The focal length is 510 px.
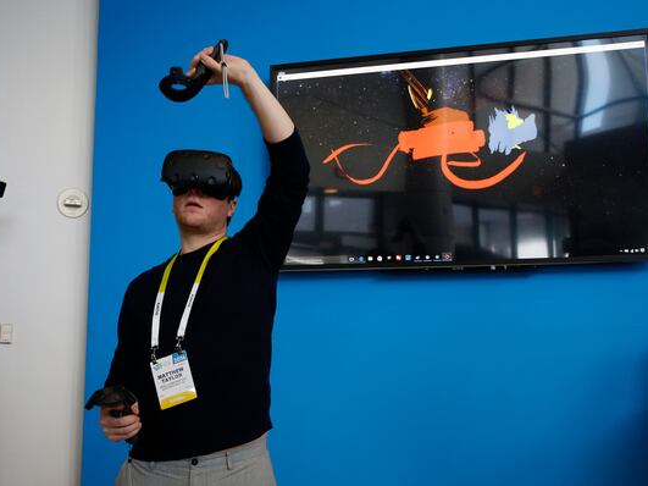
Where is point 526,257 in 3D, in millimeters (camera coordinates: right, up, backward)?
(818, -57, -2058)

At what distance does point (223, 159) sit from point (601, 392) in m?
1.74

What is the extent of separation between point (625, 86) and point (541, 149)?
1.33 ft

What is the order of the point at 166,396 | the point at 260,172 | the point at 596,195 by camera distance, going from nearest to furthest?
1. the point at 166,396
2. the point at 596,195
3. the point at 260,172

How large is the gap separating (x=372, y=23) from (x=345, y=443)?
1907 mm

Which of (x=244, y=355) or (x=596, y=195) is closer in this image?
(x=244, y=355)

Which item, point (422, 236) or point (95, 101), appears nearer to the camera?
point (422, 236)

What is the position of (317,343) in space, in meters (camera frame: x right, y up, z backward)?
(-0.03, -0.45, -2.26)

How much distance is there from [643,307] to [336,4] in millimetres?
1882

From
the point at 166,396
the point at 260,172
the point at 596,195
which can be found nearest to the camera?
the point at 166,396

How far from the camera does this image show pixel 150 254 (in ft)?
8.04

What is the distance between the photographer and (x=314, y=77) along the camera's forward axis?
231 cm

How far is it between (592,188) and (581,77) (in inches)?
18.3

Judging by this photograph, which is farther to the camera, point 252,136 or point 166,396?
point 252,136

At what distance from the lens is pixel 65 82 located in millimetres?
2763

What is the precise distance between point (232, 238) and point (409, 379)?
1.20m

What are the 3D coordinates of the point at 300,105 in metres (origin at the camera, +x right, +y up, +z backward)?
(-0.11, 0.63, -2.32)

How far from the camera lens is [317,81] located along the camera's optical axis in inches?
91.0

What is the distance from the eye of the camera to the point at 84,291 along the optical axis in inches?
103

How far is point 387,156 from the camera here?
2.22 m

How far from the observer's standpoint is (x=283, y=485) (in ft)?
7.25

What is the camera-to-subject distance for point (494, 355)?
2115 millimetres

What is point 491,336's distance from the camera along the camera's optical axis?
2128 mm
